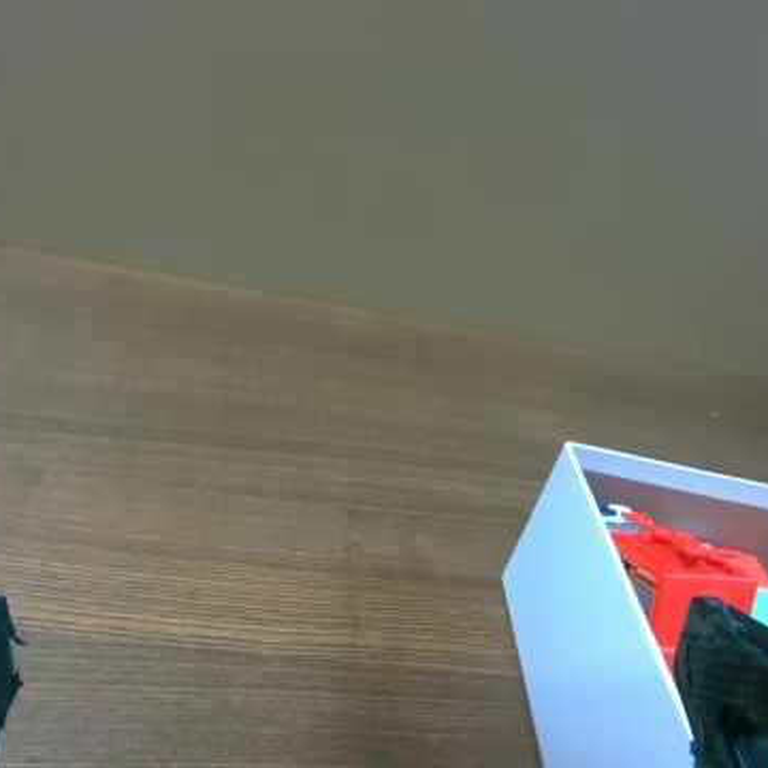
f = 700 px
**Question:** How deep is the red toy seen at (681, 568) relative to the fingertips, in the gripper's pointing direction? Round it. Tell me briefly.
**Answer:** Looks like 14 centimetres.

**Question:** Looking at the image, how far left or right of the fingertips is the red toy seen at (681, 568)? Round it. Reply in plain English.
**Answer:** 13 centimetres to the right to line up with the red toy seen at (681, 568).

